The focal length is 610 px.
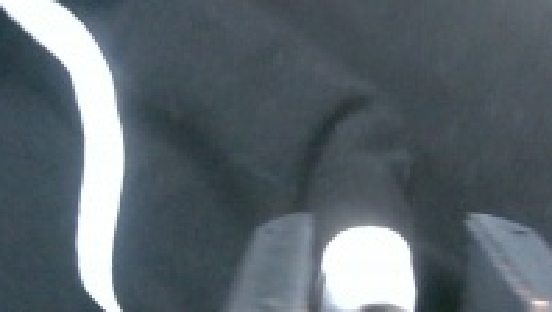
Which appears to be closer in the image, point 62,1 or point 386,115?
point 386,115

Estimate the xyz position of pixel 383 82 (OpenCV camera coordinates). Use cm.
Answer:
(3.4, -2.3, 19.1)

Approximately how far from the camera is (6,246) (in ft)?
0.599

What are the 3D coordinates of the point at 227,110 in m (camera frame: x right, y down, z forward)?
(-0.014, -0.013, 0.181)

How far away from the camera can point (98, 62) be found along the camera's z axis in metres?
0.201

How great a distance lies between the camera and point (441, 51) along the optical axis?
0.624 ft

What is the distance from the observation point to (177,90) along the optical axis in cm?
18.8

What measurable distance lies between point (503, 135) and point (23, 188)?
0.145m

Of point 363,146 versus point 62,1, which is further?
point 62,1

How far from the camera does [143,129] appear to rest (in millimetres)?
186

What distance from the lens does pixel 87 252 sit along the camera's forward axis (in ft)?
0.568

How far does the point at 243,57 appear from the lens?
190 mm

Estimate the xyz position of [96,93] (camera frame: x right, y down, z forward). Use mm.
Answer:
(-55, -19, 196)

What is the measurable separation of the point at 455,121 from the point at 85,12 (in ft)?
0.413

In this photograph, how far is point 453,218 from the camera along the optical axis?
0.171m

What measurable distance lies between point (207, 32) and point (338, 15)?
0.043 metres

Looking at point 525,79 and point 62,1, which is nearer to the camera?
point 525,79

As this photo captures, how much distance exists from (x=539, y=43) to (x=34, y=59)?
16.4 cm

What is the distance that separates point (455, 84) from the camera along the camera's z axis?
18.5cm

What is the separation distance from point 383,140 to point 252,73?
0.149 feet

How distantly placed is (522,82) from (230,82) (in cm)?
8.7
